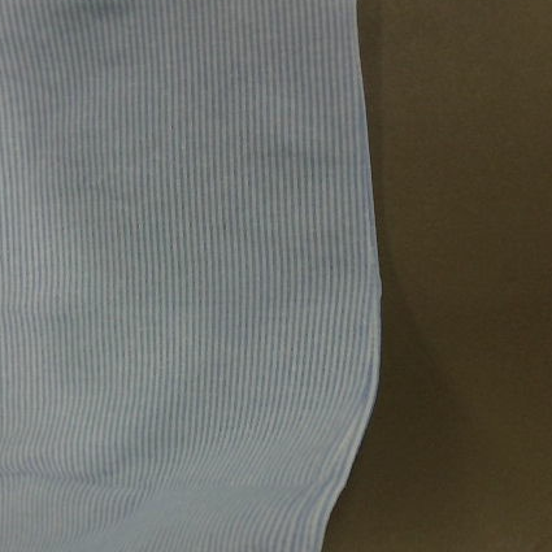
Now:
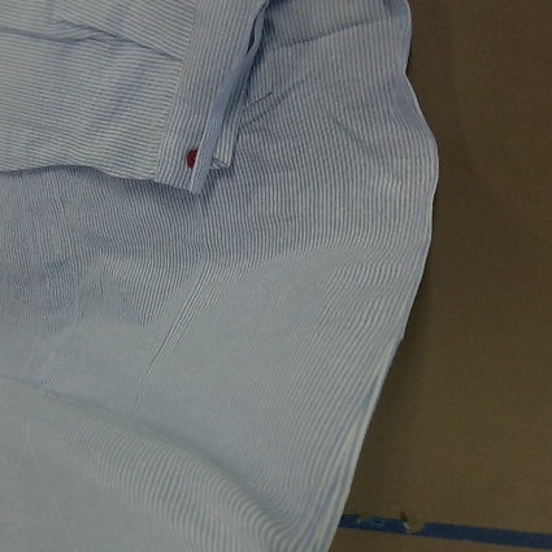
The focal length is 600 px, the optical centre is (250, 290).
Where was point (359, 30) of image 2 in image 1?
out of view
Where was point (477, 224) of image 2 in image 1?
[398, 265]
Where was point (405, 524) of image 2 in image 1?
out of view
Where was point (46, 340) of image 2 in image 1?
out of view
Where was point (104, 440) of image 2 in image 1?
out of view
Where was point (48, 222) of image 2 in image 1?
out of view
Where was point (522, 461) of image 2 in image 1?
out of view
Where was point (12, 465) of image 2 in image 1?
out of view
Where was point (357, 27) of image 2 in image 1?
out of view
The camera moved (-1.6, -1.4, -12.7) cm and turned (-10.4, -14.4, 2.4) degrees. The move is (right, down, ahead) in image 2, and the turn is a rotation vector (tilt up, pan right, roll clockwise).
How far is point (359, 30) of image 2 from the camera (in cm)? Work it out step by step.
Match in image 1: out of view, so can't triangulate
Depth by eye ≈ 31.7 cm
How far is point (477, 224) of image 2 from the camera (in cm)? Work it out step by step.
Match in image 1: (398, 265)
Lens distortion: small
Without the rotation = (398, 265) rotated by (10.4, 14.4, -2.4) degrees = (576, 134)
Disparity in x = 576 − 477 = 99 px
Pixels from centre = 576 − 250 = 326 px
Depth = (focal length × move right − pixels from centre × move ahead) / disparity = (600 × (-1.6) − 326 × (-12.7)) / 99 = (-960 − (-4140.2)) / 99 = 3180.2 / 99 = 32.1 cm
